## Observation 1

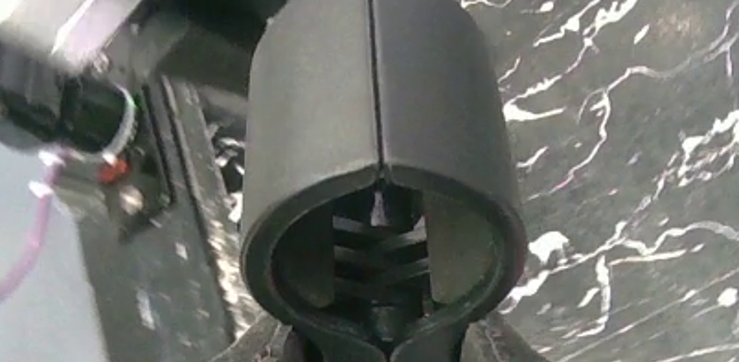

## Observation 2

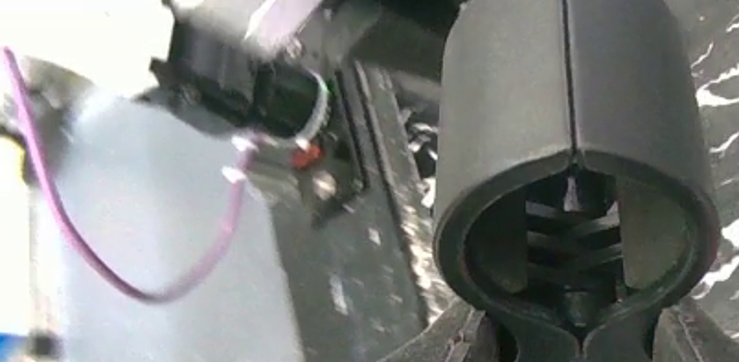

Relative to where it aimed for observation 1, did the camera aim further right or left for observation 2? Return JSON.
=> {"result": "left"}
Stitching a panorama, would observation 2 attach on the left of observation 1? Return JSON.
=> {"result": "yes"}
